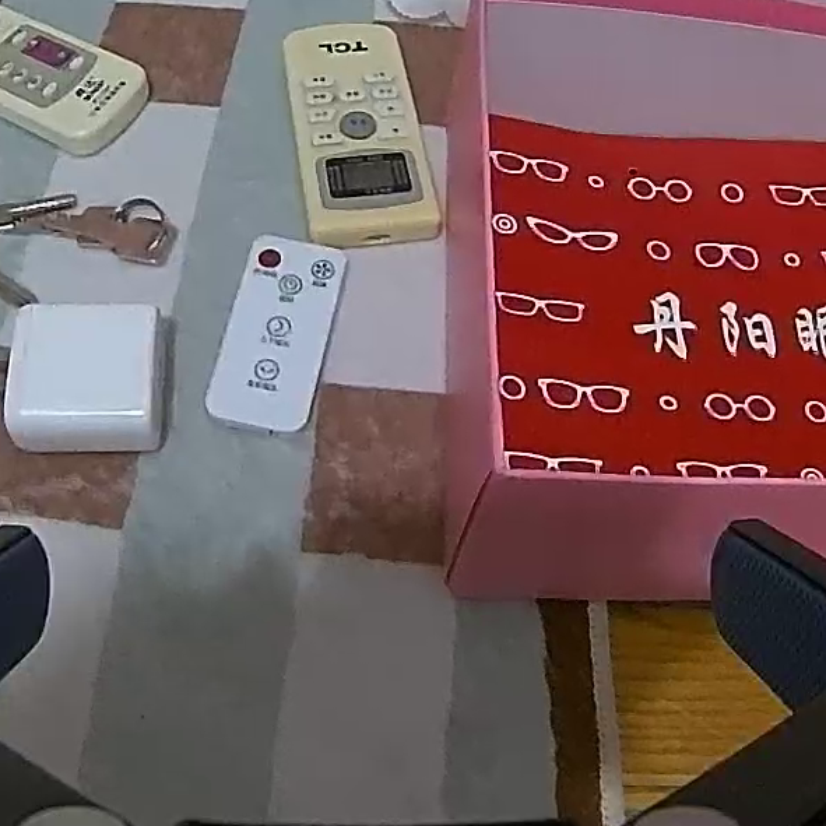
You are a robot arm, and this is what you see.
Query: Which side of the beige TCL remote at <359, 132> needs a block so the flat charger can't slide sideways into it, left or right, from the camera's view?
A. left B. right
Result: A
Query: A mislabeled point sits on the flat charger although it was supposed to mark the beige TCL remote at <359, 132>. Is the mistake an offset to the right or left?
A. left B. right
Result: A
